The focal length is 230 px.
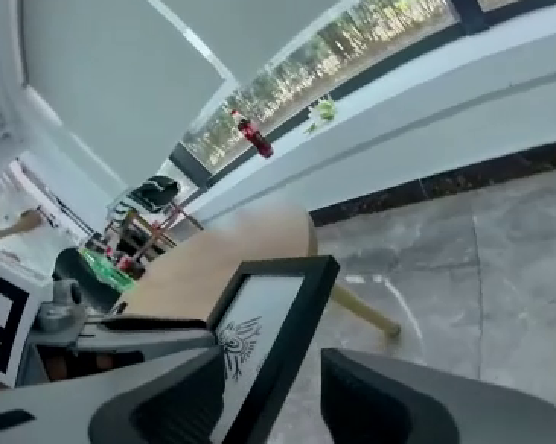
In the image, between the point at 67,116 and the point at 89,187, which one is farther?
the point at 89,187

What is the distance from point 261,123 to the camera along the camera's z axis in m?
1.248

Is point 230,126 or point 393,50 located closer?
point 393,50

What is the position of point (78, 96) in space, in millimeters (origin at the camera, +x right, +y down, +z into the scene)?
(-1576, -1039, 1354)

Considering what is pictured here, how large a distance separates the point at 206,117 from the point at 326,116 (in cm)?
89.1

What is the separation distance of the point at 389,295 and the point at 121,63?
68.04 inches

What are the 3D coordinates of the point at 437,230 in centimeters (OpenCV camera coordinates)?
(50.5, 2.1, 64.9)

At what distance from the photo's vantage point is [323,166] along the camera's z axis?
84.2 centimetres

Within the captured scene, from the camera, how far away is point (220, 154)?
5.033ft

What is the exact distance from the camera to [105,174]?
6.591 ft

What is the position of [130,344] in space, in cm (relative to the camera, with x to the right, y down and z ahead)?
(-9.1, 7.5, 11.5)

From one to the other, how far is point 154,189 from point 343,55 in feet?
4.196

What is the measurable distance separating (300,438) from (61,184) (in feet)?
12.567

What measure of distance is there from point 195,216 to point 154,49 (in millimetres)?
1050

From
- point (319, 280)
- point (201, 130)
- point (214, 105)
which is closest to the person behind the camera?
point (319, 280)

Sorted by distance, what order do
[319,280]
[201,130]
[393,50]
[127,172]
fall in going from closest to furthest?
[319,280] → [393,50] → [201,130] → [127,172]

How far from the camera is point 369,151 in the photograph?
719mm

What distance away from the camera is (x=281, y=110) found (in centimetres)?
113.9

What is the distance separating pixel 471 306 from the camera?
44.2 centimetres

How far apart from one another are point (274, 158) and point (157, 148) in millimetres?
1054

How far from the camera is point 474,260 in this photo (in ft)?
1.655

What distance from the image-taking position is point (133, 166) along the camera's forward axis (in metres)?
1.793

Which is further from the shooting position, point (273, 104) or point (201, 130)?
point (201, 130)
